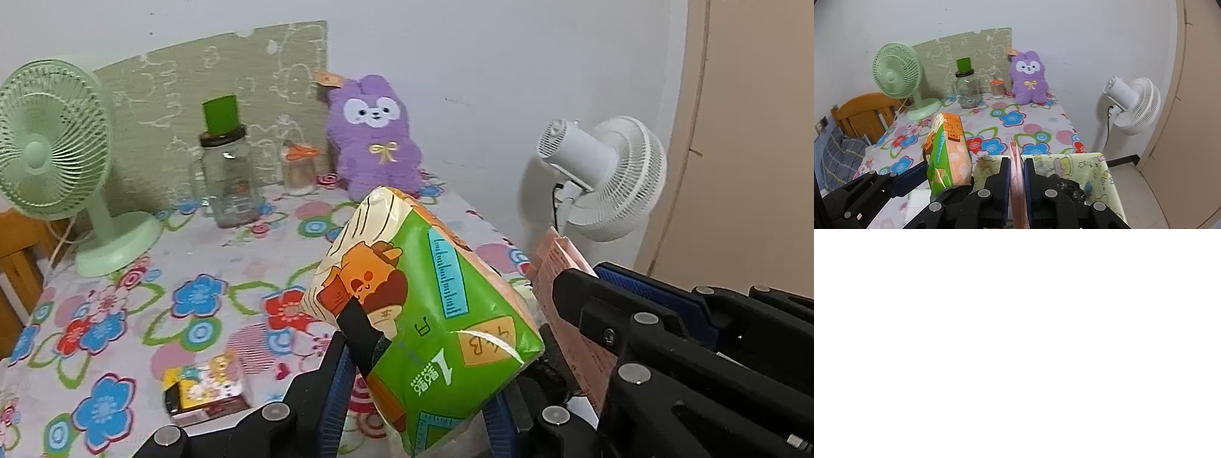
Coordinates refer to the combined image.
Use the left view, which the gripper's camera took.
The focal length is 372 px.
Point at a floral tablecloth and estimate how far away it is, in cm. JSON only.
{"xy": [179, 308], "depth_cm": 35.5}
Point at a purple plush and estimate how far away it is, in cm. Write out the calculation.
Pixel: (376, 139)
Edge pixels: (337, 148), (408, 129)
Size in the image = √((408 − 337)² + (148 − 129)²) = 73 px
True size ≈ 11.5 cm
Depth = focal length × true size ÷ size in the image = 372 × 11.5 ÷ 73 = 58.6 cm
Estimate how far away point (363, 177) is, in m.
0.541
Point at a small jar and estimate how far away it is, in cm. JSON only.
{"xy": [300, 169], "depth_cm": 55.8}
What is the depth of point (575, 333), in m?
0.128
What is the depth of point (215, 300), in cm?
36.9
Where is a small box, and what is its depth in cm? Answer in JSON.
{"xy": [207, 387], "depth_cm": 24.7}
